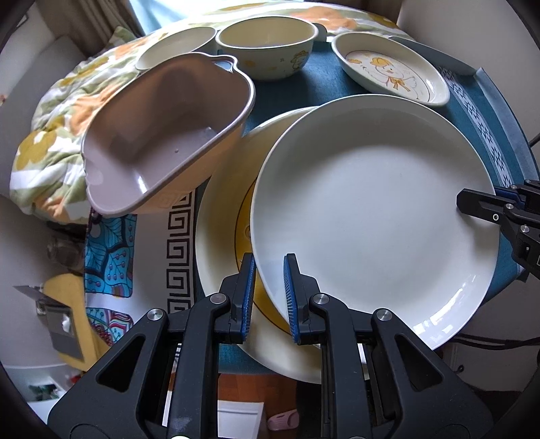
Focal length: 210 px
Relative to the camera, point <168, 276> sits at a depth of 0.146 m.
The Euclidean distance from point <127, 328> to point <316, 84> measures 0.321 m.
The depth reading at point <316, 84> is 0.209 m.
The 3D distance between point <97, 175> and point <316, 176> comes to 0.180 m.
